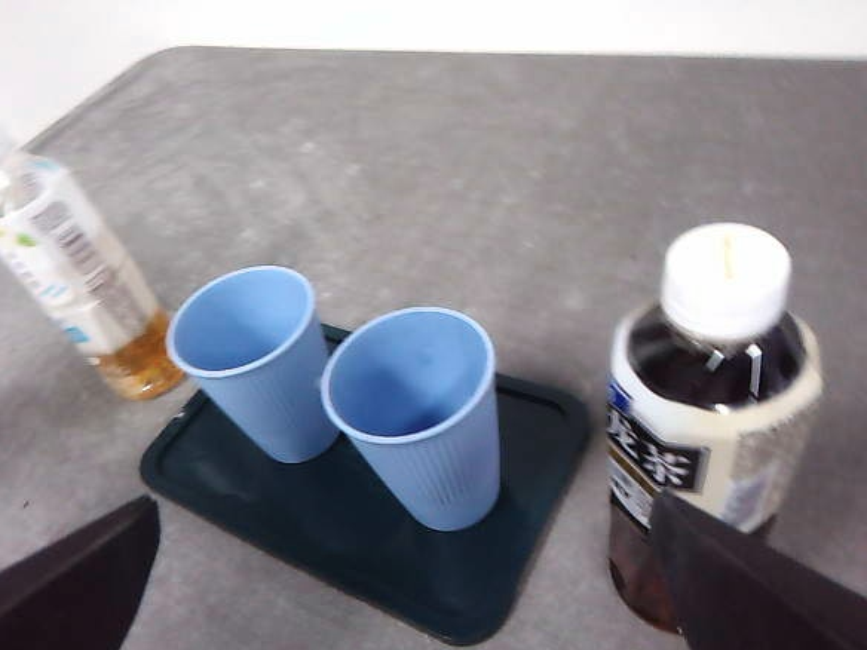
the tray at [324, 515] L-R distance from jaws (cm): left by 4.7
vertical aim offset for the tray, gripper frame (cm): down by 16.0
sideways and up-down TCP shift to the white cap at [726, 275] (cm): right by 8.8, up by 2.5
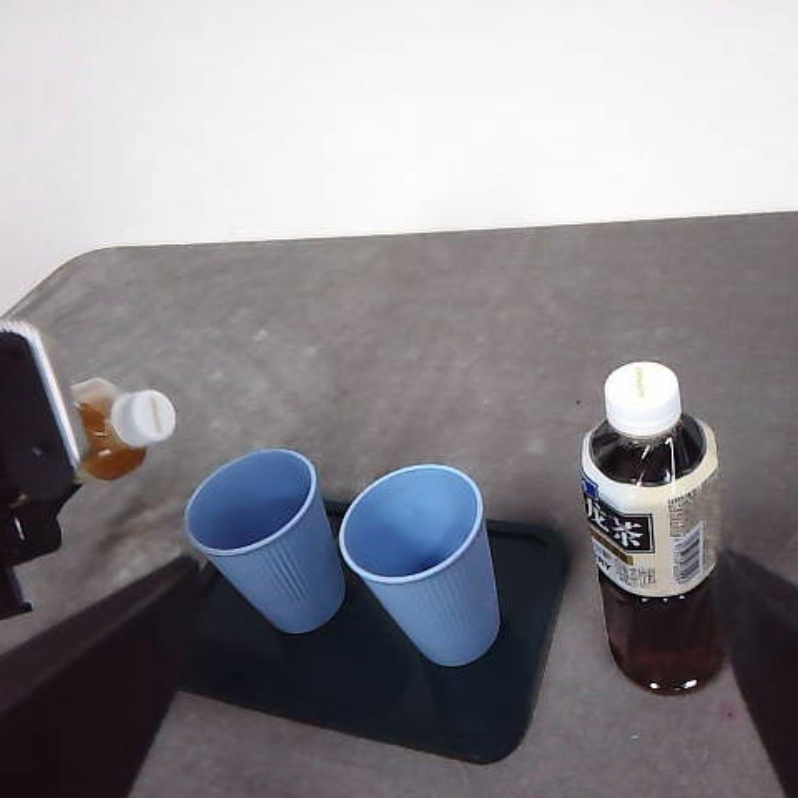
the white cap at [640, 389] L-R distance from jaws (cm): right by 7.6
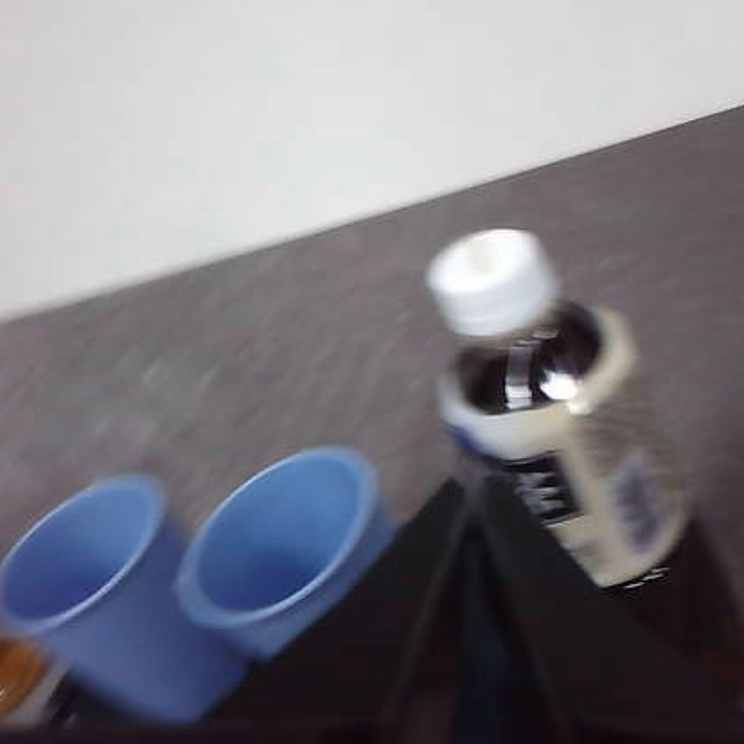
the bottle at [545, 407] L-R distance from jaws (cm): right by 2.1
